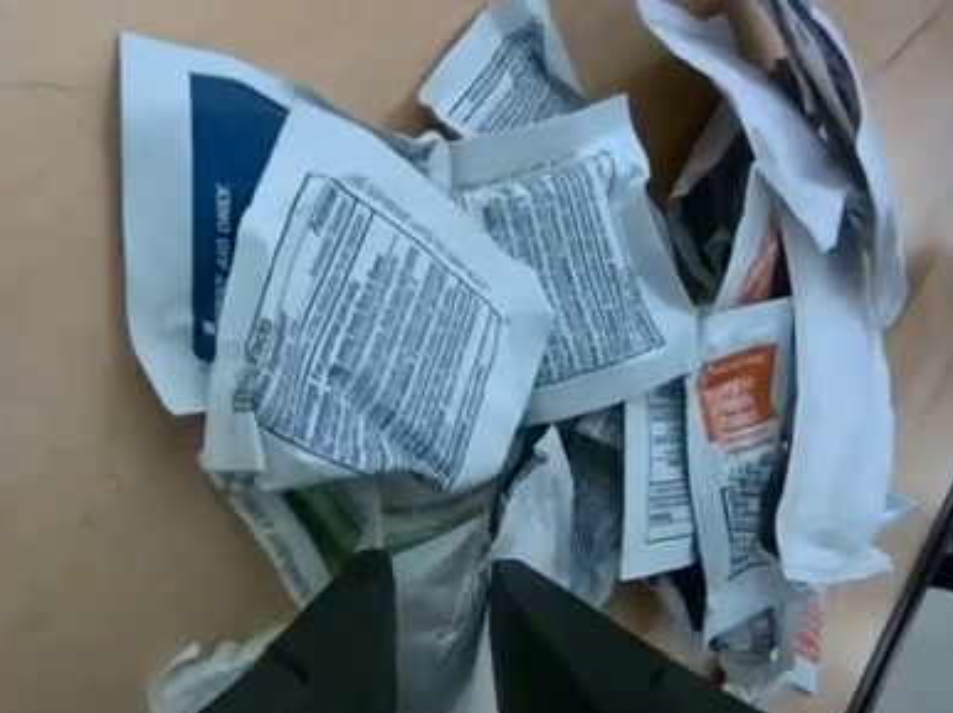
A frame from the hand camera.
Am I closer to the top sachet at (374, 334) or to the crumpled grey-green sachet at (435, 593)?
the crumpled grey-green sachet
